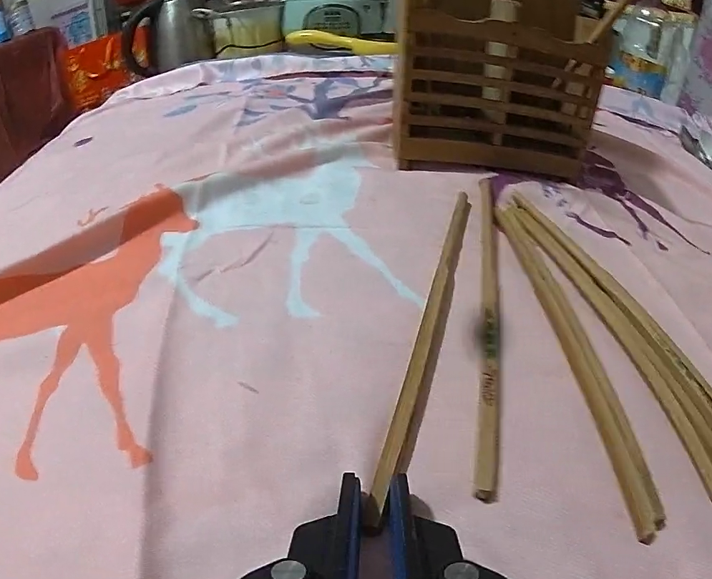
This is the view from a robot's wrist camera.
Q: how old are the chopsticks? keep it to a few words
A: Can't tell from the photo
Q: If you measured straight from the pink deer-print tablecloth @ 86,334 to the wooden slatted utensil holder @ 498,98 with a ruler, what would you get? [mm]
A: I get 282 millimetres.
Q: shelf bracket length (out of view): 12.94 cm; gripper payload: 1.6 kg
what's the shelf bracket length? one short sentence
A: The shelf bracket is 12.94 cm long.
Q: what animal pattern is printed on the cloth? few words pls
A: Deer silhouettes
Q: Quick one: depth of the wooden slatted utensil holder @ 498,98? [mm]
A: That's 274 millimetres.
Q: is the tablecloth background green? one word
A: Pink
